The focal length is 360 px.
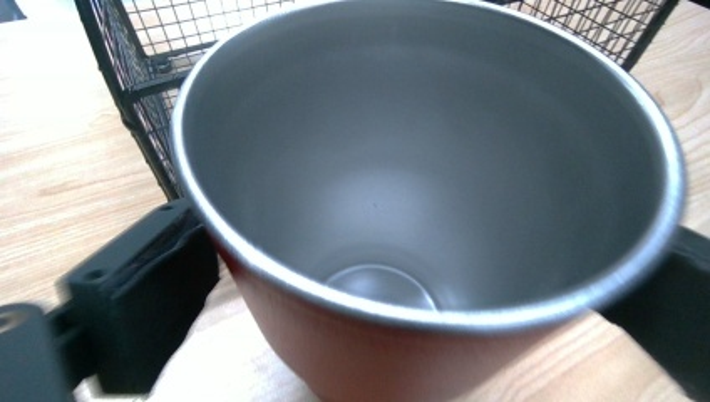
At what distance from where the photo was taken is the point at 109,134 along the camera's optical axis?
0.249 metres

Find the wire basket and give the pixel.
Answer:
(143, 76)

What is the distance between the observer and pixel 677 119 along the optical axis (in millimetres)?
281

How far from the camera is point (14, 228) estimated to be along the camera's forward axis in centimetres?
20.1

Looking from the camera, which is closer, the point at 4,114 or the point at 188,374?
the point at 188,374

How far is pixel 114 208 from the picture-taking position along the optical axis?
0.692 feet

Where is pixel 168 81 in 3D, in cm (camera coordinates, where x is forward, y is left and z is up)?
(11.7, 6.0, 3.9)

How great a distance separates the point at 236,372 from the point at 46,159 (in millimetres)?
195

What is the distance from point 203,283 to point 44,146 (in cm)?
24.4

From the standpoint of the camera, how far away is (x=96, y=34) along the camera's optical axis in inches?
4.12

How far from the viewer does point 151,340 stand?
6.4 centimetres

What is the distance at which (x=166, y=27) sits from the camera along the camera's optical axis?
0.342 m

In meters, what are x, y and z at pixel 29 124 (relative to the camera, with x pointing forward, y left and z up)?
(0.253, 0.229, 0.054)

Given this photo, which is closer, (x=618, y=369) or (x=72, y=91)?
(x=618, y=369)

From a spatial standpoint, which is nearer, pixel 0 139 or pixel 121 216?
pixel 121 216

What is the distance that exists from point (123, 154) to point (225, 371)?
16.3 centimetres

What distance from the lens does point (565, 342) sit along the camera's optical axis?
6.74 inches

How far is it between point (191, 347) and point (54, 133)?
0.640 ft
